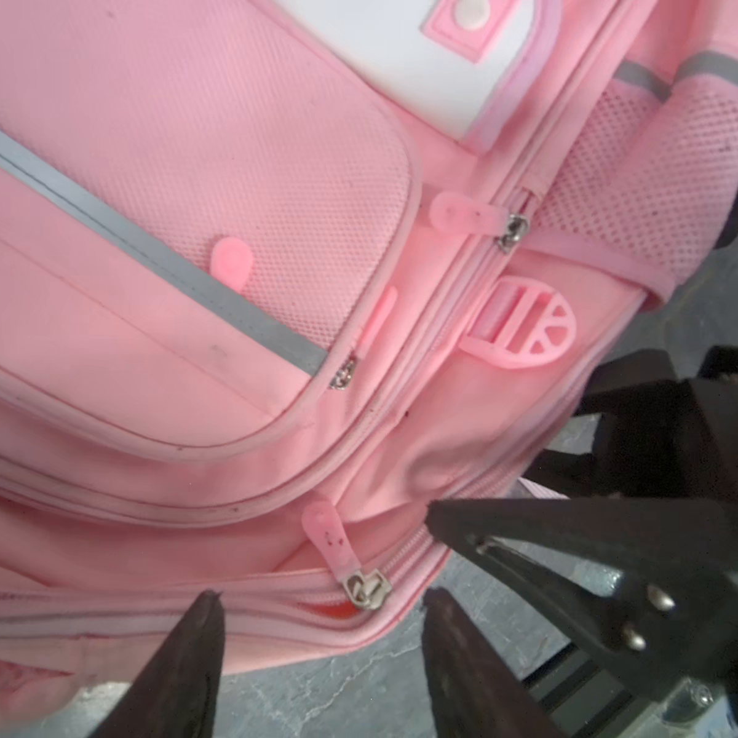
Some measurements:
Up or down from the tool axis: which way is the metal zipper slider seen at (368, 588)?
down

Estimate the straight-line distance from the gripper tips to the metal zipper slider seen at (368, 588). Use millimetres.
56 millimetres

